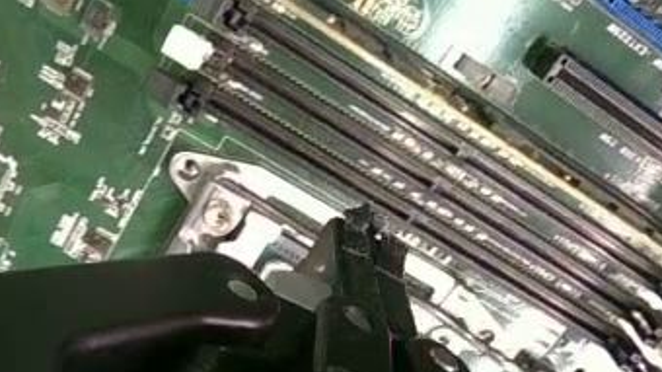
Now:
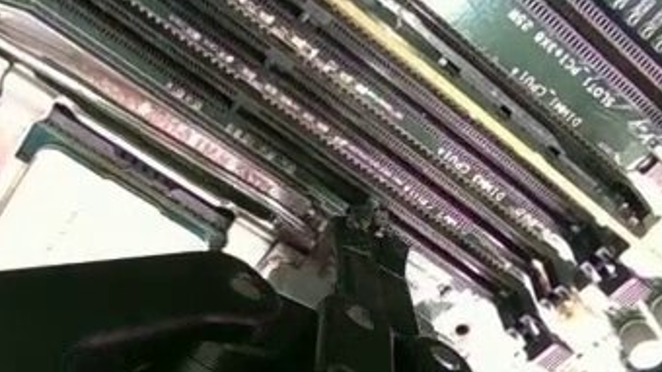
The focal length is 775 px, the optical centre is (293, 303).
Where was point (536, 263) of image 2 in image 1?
[635, 314]
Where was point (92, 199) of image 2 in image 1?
hidden
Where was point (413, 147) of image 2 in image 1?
[537, 235]
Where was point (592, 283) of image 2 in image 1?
out of view
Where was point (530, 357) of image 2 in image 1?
out of view
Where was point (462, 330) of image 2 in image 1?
out of view
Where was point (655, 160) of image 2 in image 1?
out of view
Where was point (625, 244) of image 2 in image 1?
out of view
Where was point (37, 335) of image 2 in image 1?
on the gripper
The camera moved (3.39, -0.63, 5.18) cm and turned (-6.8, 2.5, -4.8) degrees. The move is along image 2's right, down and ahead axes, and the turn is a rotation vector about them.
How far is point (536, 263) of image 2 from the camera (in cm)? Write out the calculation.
Match in image 1: (635, 314)
Lens distortion: small
Corrected for the turn = (635, 314) rotated by (6.8, -2.5, 4.8) degrees = (598, 249)
Disparity in x = 598 - 536 = 62 px
Pixels from centre = 598 - 293 = 305 px
Depth = (focal length · move right - pixels from centre · move ahead) / disparity = (775 · 3.39 - 305 · 5.18) / 62 = (2627.25 - 1579.9) / 62 = 1047.35 / 62 = 16.9 cm
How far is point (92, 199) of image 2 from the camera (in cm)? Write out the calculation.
Match in image 1: hidden, so can't triangulate
Estimated depth ≈ 14.8 cm
